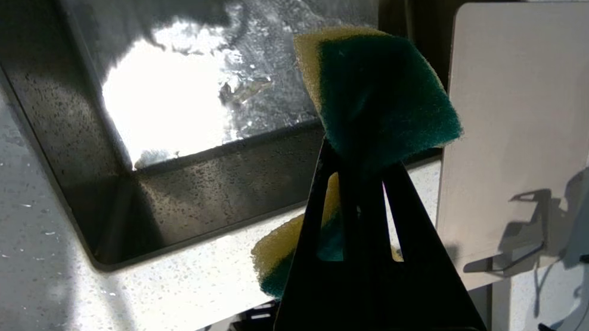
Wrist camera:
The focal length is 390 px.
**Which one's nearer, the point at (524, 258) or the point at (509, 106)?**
point at (509, 106)

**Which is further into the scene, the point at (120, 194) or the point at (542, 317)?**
point at (542, 317)

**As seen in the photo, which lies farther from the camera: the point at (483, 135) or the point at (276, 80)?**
point at (276, 80)

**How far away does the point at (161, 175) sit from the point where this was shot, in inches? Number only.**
21.6

